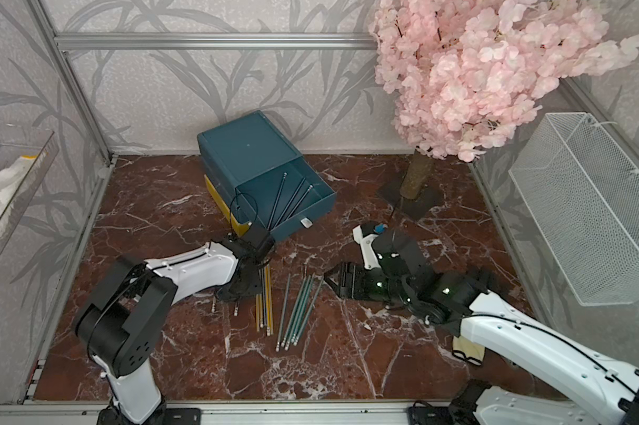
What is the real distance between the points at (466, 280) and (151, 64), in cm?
89.3
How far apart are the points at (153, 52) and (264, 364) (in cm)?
80.8
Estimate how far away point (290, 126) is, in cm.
120.6
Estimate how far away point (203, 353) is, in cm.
85.0
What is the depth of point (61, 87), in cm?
102.7
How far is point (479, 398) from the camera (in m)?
0.65
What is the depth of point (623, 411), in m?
0.41
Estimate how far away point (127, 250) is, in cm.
100.9
